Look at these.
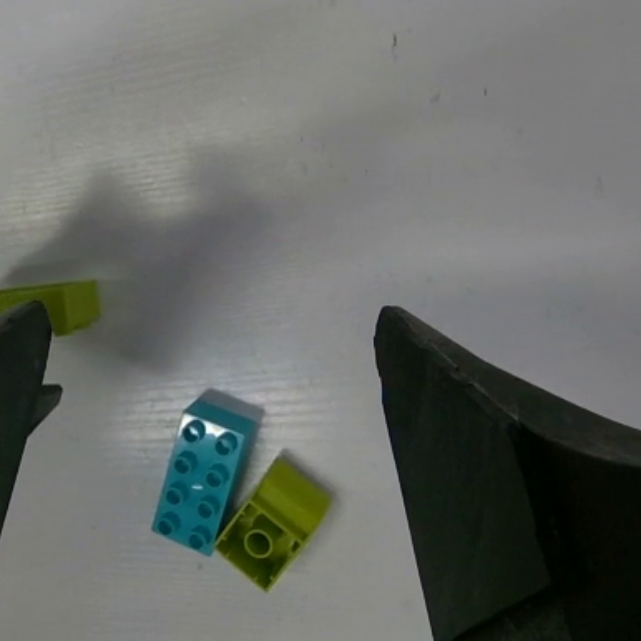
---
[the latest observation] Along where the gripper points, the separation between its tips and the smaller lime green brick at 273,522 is 1.0 centimetres.
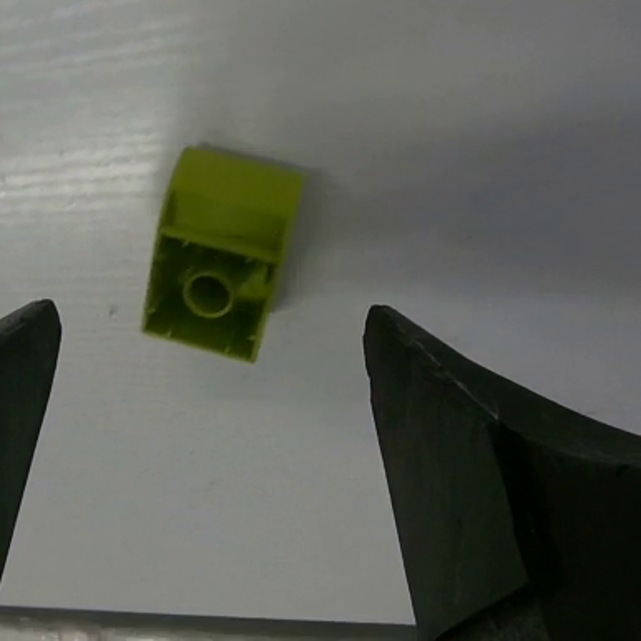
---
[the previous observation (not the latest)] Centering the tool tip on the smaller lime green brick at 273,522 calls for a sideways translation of 2.4 centimetres right.
